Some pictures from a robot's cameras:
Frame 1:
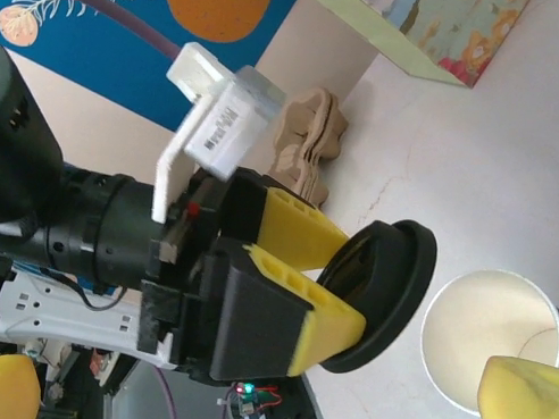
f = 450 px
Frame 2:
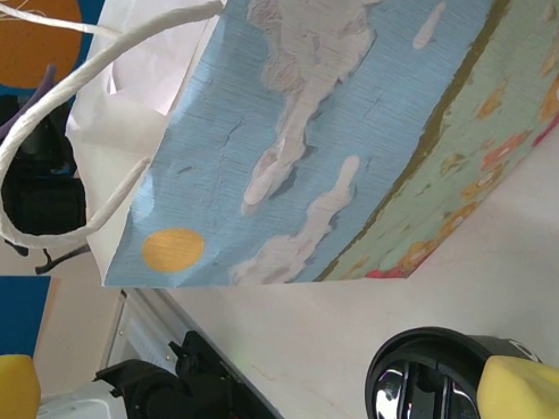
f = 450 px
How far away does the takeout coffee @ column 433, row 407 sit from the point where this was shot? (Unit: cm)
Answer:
23 cm
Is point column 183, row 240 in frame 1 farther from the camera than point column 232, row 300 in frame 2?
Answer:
No
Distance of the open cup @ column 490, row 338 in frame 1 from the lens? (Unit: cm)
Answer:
33 cm
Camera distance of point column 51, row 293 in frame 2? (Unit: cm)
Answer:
68 cm
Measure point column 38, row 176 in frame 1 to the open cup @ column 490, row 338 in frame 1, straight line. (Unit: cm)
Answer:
32 cm
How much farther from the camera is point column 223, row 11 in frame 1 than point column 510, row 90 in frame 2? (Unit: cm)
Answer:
38 cm
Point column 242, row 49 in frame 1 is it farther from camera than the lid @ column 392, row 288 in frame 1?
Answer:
Yes
